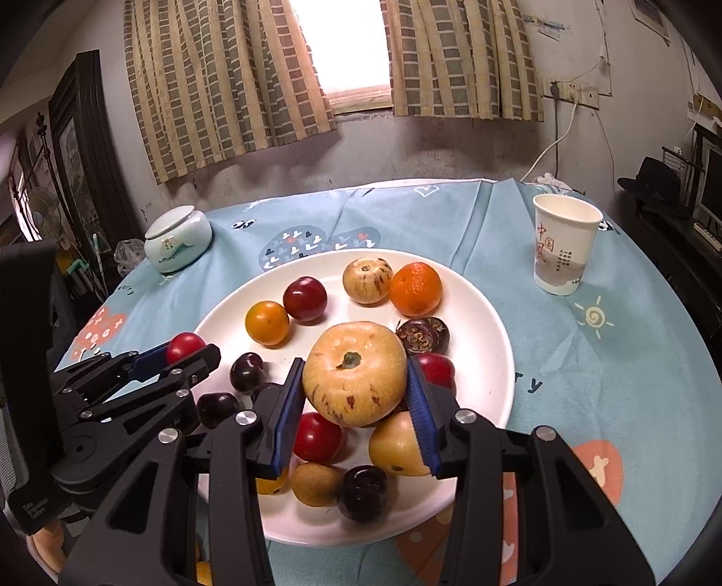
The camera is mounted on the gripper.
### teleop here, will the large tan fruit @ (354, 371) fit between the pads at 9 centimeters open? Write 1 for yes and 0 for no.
1

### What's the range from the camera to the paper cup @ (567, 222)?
Approximately 17.4 centimeters.

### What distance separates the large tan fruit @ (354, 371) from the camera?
It's roughly 10.3 centimeters from the lens.

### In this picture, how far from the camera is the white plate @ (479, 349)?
It's 18.1 centimeters away.

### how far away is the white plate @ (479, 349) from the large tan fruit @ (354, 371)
Estimated: 11.7 centimeters.

